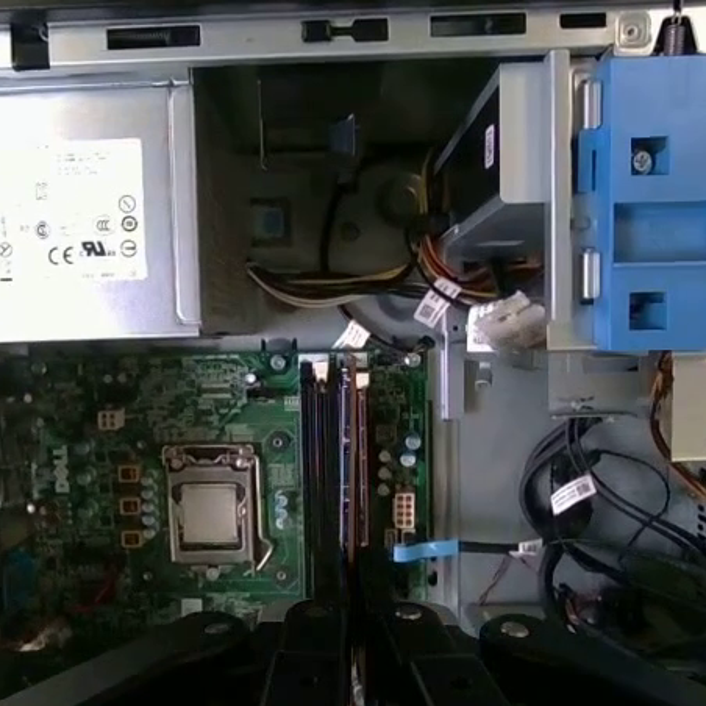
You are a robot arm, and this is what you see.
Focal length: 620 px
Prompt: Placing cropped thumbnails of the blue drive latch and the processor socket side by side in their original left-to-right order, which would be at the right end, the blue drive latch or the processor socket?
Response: The blue drive latch.

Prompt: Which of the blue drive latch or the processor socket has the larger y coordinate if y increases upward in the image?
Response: The blue drive latch.

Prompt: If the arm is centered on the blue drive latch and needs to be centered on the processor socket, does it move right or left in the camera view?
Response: Left.

